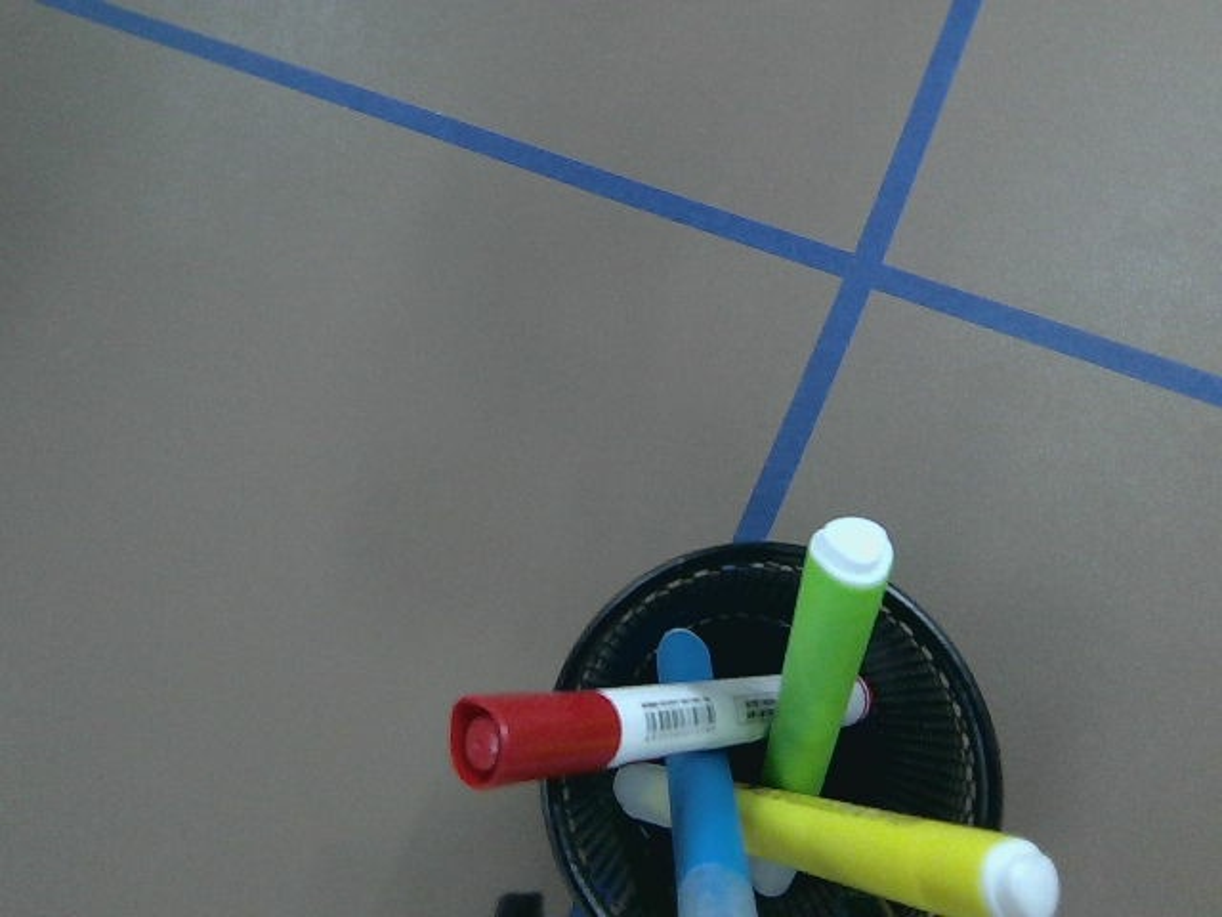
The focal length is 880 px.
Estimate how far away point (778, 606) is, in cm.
24.4
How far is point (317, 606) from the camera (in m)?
0.29
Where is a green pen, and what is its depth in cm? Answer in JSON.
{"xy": [850, 554], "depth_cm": 16.1}
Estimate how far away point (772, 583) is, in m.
0.21
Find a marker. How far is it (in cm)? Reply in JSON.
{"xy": [951, 870], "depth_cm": 15.0}
